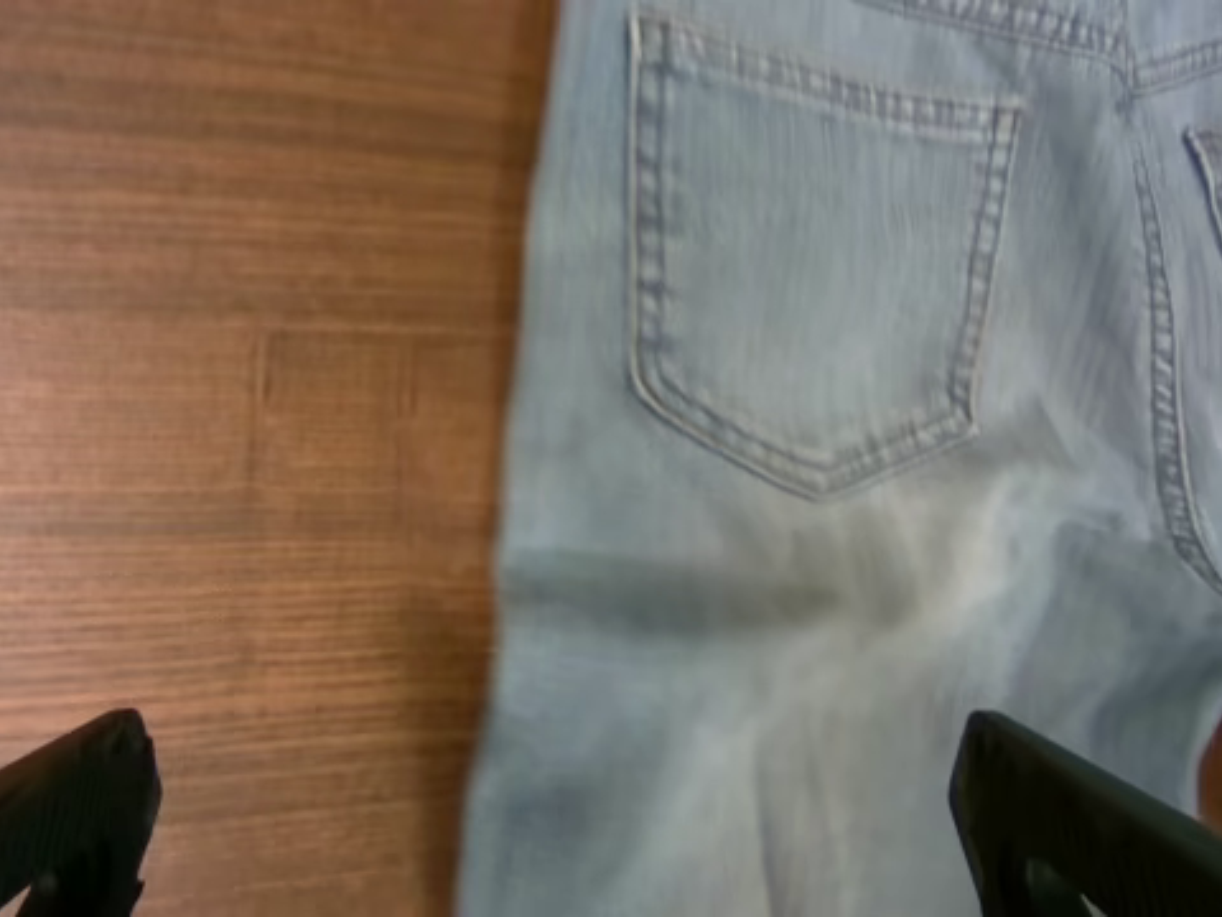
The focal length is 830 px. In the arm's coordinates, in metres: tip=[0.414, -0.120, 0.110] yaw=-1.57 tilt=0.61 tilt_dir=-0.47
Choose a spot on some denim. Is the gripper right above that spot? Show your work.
Denim: at (943, 457)
Going straight down, the gripper lands at: (412, 626)
Gap right in the image ~ 0.169 m
Gap up in the image ~ 0.050 m
Image right, in the arm's axes = (cos(yaw), sin(yaw)) = (cos(-1.57), sin(-1.57)) = (0.001, -1.000)
Image up, in the arm's axes = (-sin(yaw), cos(yaw)) = (1.000, 0.001)
Move = gap right * image right + gap up * image up = 0.169 * (0.001, -1.000) + 0.050 * (1.000, 0.001) = (0.050, -0.169) m
Goal = tip + move = (0.414, -0.120) + (0.050, -0.169) = (0.464, -0.289) m
Length of the move = sqrt(0.050**2 + (-0.169)**2) = 0.176 m
Lined up (within 0.02 m)? 0.176 >= 0.02, so no
